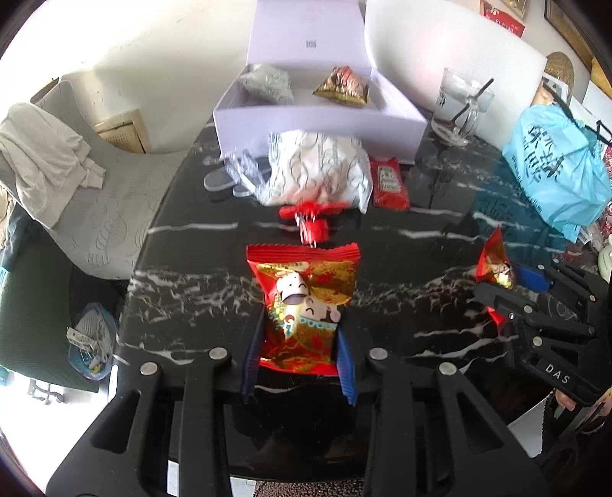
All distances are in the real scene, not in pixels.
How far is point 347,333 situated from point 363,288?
77mm

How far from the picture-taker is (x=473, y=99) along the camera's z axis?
20.7cm

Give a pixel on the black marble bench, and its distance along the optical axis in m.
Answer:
(199, 275), 0.166 m

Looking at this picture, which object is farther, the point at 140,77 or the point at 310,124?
the point at 140,77

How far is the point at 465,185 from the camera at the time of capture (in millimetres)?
234

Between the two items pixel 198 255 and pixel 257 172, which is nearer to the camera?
pixel 198 255

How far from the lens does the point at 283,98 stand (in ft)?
0.953

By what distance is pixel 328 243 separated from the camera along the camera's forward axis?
7.22 inches

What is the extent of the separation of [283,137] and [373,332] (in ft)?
0.588

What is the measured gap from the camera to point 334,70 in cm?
29.2

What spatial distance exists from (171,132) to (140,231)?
1.352 ft

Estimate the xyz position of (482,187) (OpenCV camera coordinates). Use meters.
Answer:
(0.248, -0.078, 0.237)

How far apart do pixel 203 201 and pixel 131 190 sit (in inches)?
24.17

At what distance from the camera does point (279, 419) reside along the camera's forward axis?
114mm

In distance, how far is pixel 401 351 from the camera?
0.451 ft

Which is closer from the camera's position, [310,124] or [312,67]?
[310,124]

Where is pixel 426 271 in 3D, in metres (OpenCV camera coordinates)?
(0.104, 0.021, 0.171)

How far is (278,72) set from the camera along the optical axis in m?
0.278

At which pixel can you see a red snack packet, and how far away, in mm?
[306, 301], 99 mm
